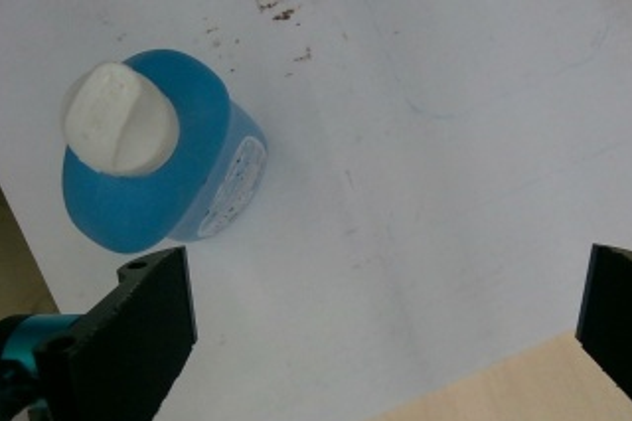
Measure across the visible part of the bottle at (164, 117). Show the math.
Physical size ≈ 7.0 cm
Edge pixels: (164, 50), (164, 236)
Size in the image = 236 - 50 = 186 px
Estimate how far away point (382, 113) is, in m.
0.327
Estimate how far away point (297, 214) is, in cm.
32.8
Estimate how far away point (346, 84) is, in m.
0.324
